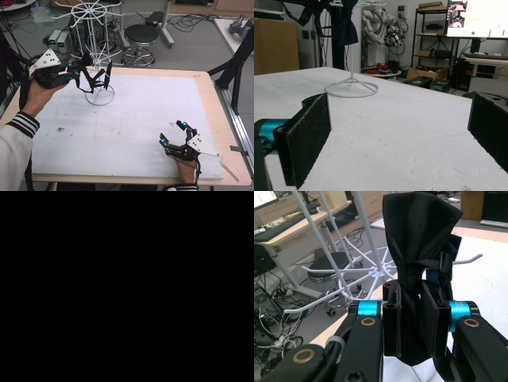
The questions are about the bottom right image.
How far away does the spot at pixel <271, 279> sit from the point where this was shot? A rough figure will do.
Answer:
221 centimetres
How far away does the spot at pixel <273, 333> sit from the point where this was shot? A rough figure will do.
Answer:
143 centimetres
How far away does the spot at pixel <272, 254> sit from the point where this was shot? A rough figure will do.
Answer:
151 centimetres
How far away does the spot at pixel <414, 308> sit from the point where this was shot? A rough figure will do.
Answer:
9 centimetres
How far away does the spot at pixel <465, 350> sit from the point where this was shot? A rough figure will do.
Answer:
6 centimetres
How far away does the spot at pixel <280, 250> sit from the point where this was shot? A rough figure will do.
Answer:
159 centimetres
